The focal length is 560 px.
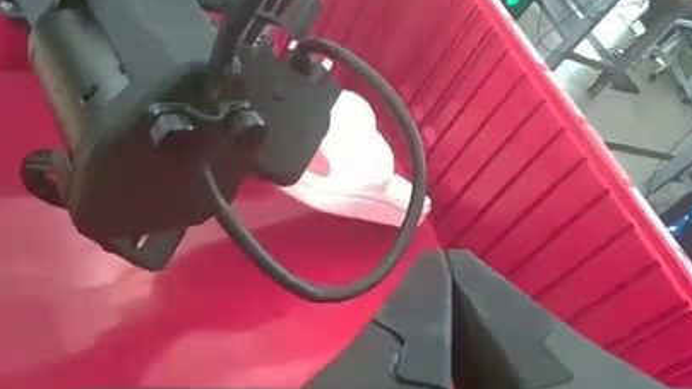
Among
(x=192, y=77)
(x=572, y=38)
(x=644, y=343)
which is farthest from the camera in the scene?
(x=572, y=38)

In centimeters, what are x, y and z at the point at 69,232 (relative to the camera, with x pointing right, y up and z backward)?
(-20.7, -2.8, -43.0)

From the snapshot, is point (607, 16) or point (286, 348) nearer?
point (286, 348)

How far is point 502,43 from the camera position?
1.664 feet

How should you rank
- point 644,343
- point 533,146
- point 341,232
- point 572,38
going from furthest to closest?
point 572,38 > point 341,232 > point 533,146 > point 644,343

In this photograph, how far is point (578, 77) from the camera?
12.182ft

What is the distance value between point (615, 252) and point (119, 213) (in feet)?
1.19

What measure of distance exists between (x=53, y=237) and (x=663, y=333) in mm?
453

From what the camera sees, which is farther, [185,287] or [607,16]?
[607,16]

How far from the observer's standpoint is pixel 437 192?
59.3 cm

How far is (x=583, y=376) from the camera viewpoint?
0.06m

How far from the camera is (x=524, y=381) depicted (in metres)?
0.06

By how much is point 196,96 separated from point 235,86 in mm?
15

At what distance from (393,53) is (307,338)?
0.34 meters

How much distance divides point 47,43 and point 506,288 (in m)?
0.18

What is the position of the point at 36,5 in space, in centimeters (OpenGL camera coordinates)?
(-10.6, 6.5, -19.7)

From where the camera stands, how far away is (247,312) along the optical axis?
17.80 inches

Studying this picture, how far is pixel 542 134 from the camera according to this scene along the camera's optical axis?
472 millimetres

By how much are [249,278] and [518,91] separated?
0.29 m

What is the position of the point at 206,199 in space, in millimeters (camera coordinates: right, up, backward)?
(-52, -2, -214)

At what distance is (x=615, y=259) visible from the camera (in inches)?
16.52

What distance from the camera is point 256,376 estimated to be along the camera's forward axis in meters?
0.42

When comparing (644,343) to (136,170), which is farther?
(644,343)
